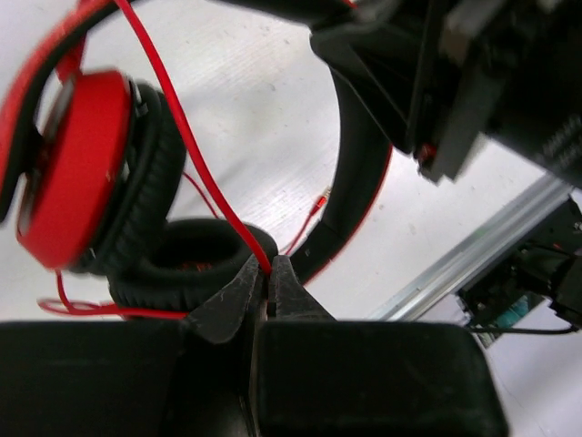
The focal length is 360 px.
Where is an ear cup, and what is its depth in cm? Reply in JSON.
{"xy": [130, 234], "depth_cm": 13.4}
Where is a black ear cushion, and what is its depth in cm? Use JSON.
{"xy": [201, 254], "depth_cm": 20.0}
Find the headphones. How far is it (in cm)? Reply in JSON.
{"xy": [104, 164], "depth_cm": 12.1}
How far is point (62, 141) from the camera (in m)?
0.121
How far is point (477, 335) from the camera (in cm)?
49.4
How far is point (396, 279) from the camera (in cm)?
44.4
